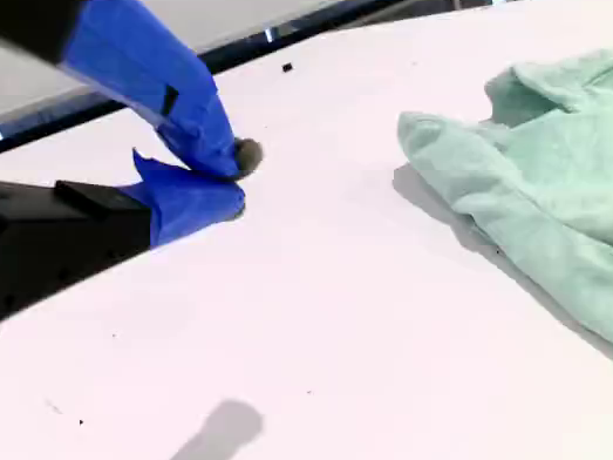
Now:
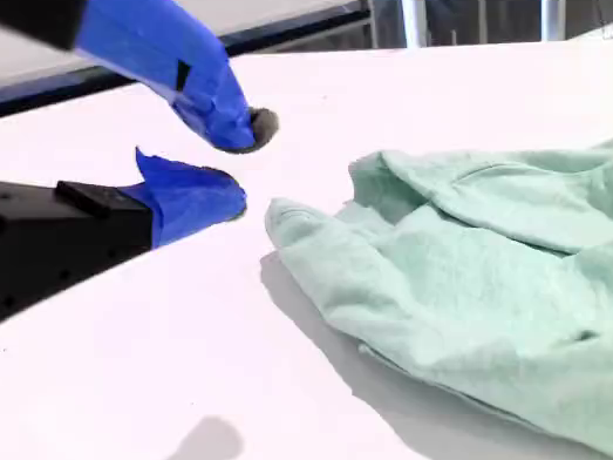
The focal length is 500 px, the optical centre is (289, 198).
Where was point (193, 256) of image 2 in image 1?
[288, 233]
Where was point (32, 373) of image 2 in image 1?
[138, 355]
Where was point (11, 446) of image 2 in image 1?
[121, 431]
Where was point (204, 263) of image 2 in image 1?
[300, 240]
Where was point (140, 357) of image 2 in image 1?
[243, 337]
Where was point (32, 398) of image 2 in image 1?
[139, 380]
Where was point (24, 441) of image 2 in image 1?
[134, 426]
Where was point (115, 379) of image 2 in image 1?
[220, 361]
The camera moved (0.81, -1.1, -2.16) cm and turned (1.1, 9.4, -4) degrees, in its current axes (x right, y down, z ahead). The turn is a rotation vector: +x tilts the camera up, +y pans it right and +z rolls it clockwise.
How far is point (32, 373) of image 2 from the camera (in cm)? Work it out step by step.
Match in image 1: (138, 355)
Lens distortion: too large to triangulate
Depth by eye ≈ 19.4 cm
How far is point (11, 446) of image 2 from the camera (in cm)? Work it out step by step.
Match in image 1: (121, 431)
Lens distortion: too large to triangulate
Depth by eye ≈ 15.9 cm
